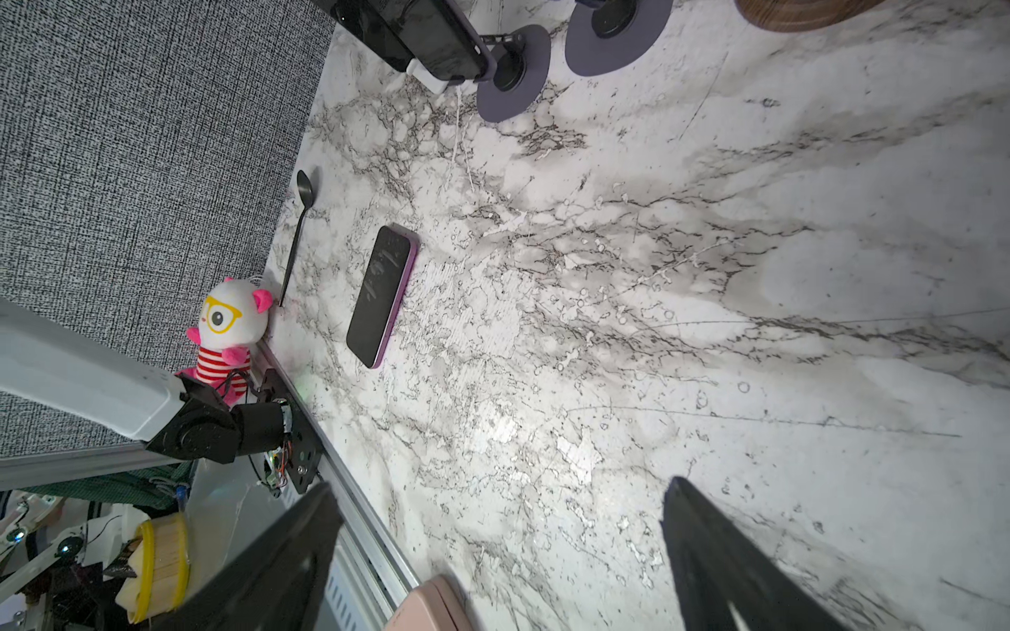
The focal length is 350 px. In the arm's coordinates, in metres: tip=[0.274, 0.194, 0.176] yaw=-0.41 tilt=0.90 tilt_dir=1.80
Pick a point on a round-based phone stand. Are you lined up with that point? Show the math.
Round-based phone stand: pixel (615, 29)
Spot straight below the gripper: (644, 434)
Gap right in the picture ~ 0.009 m (measured in the arm's xy plane; from this camera angle, the point appears left of the landing spot)
Gap up in the picture ~ 0.273 m
Picture right, in the arm's axes = (cos(yaw), sin(yaw)) = (cos(-0.41), sin(-0.41)) = (0.917, -0.399)
Picture up, in the arm's axes = (-sin(yaw), cos(yaw)) = (0.399, 0.917)
Move = gap right * picture right + gap up * picture up = 0.009 * (0.917, -0.399) + 0.273 * (0.399, 0.917) = (0.117, 0.247) m
New position = tip + move = (0.274, 0.194) + (0.117, 0.247) = (0.391, 0.441) m
Distance to move = sqrt(0.117**2 + 0.247**2) = 0.273 m
Lined up (within 0.02 m)? 0.273 >= 0.02, so no
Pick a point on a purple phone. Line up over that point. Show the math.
Purple phone: pixel (394, 253)
Spot straight below the gripper: (644, 434)
Gap right in the picture ~ -0.242 m
Gap up in the picture ~ 0.163 m
Picture right, in the arm's axes = (cos(yaw), sin(yaw)) = (cos(-0.41), sin(-0.41)) = (0.917, -0.399)
Picture up, in the arm's axes = (-sin(yaw), cos(yaw)) = (0.399, 0.917)
Move = gap right * picture right + gap up * picture up = -0.242 * (0.917, -0.399) + 0.163 * (0.399, 0.917) = (-0.157, 0.246) m
New position = tip + move = (0.274, 0.194) + (-0.157, 0.246) = (0.117, 0.440) m
Distance to move = sqrt((-0.157)**2 + 0.246**2) = 0.292 m
Lined up before moving (within 0.02 m)? 0.292 >= 0.02, so no
